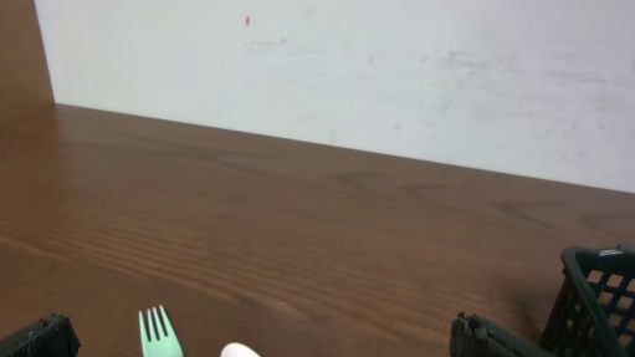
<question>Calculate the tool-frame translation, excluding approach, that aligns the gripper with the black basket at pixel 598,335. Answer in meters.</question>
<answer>0.178 meters right, 0.086 meters down</answer>
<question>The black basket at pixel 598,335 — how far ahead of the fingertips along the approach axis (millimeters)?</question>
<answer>85 millimeters</answer>
